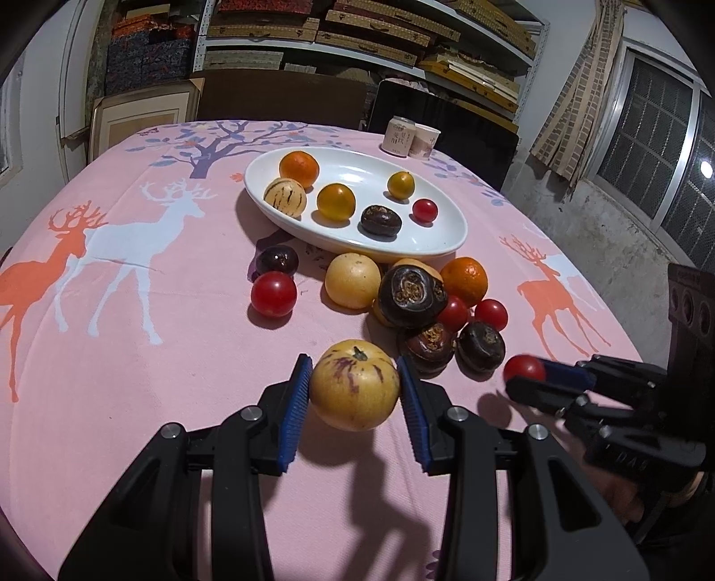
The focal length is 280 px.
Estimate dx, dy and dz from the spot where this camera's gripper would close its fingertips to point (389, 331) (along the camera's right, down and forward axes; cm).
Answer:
(2.6, -0.8, 6.5)

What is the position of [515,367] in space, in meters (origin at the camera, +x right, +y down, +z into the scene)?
(0.101, 0.046, 0.147)

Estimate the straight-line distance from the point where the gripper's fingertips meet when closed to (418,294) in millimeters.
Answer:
67

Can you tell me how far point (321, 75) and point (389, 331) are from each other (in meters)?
1.39

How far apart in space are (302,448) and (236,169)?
0.36 metres

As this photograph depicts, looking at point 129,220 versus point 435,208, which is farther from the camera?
point 435,208

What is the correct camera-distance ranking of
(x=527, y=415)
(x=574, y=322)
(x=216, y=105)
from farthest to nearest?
(x=216, y=105) > (x=574, y=322) > (x=527, y=415)

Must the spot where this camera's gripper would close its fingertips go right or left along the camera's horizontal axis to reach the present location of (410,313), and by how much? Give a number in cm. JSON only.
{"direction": "right", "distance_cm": 3.5}

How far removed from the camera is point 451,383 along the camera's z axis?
0.581ft

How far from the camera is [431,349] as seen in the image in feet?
0.56

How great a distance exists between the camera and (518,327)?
24.1cm

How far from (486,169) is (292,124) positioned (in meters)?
1.41

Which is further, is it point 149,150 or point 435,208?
point 149,150

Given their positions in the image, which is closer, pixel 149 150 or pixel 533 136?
pixel 149 150

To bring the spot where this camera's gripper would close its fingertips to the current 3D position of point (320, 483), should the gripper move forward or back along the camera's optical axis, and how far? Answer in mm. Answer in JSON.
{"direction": "back", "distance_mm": 18}

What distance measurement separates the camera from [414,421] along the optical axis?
0.09 m

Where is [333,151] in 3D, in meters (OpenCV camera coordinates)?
(-0.030, -0.213, 0.370)

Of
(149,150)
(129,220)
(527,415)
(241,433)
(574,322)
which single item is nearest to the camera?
(241,433)

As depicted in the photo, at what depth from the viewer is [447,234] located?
30.1 centimetres

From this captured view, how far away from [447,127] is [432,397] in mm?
1597

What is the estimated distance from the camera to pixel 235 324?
6.61 inches

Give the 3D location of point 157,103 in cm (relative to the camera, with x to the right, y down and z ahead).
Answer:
(-94.4, -91.8, 81.6)

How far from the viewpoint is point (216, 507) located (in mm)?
41

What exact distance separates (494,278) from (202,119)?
4.639 ft

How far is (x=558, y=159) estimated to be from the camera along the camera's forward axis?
1.08 meters

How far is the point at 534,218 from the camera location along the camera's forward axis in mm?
1436

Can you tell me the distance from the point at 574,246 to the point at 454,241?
1479mm
